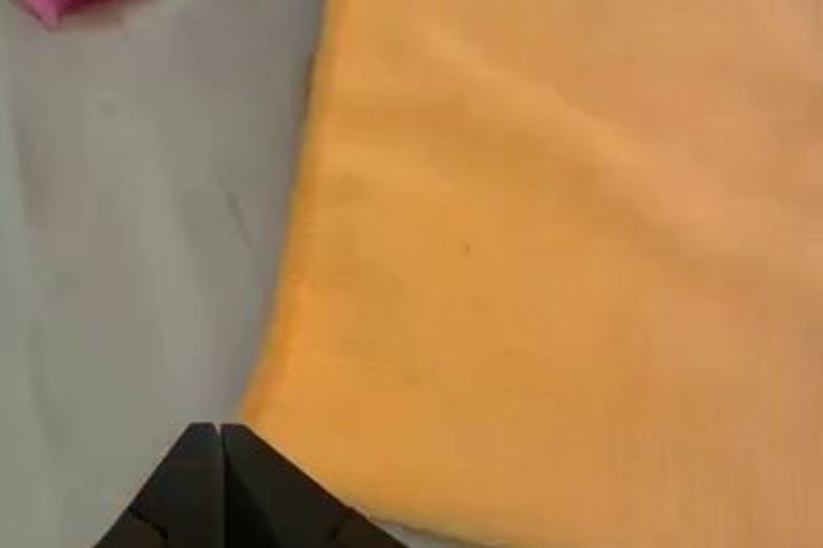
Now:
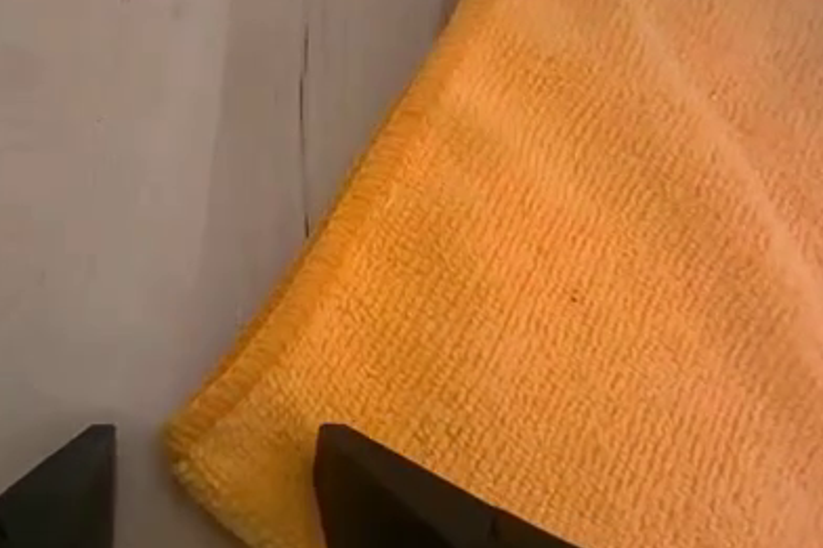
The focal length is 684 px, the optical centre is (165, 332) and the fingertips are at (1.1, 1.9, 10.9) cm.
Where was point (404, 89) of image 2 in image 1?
[294, 174]
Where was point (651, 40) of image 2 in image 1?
[453, 51]
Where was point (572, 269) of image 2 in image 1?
[458, 232]
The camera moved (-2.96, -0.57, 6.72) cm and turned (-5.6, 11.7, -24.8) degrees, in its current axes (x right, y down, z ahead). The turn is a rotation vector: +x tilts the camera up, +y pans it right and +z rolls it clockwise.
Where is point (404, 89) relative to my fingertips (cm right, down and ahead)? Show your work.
Same point in image 1: (294, 174)
Lens distortion: small
With the camera's turn undone = (294, 174) rotated by (5.6, -11.7, 24.8) degrees = (227, 149)
Parallax in x = 227 - 404 = -177 px
Pixels from centre = 227 - 165 = 62 px
Depth = (focal length × move right - pixels from centre × move ahead) / parallax = (684 × (-2.96) - 62 × 6.72) / (-177) = (-2024.64 - 416.64) / (-177) = -2441.28 / (-177) = 13.8 cm
Right of the camera = (x - centre x) × depth / focal length = (404 - 165) × 13.8 / 684 = 4.8 cm
Down from the camera = (y - centre y) × depth / focal length = (89 - 332) × 13.8 / 684 = -4.9 cm
Offset = (right, down, depth) - fingertips = (4.8, -4.9, 13.8) - (1.1, 1.9, 10.9) = (3.7, -6.8, 2.9) cm
Between the fingers? no
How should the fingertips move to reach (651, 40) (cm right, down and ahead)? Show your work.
Same point in image 1: (453, 51)
Lens distortion: small
With the camera's turn undone = (453, 51) rotated by (5.6, -11.7, 24.8) degrees = (409, 111)
Parallax in x = 409 - 651 = -242 px
Pixels from centre = 409 - 165 = 244 px
Depth = (focal length × move right - pixels from centre × move ahead) / parallax = (684 × (-2.96) - 244 × 6.72) / (-242) = (-2024.64 - 1639.68) / (-242) = -3664.32 / (-242) = 15.1 cm
Right of the camera ≈ 10.9 cm
Down from the camera ≈ -6.5 cm
Offset = (right, down, depth) - fingertips = (10.9, -6.5, 15.1) - (1.1, 1.9, 10.9) = (9.8, -8.4, 4.2) cm
Between the fingers? no
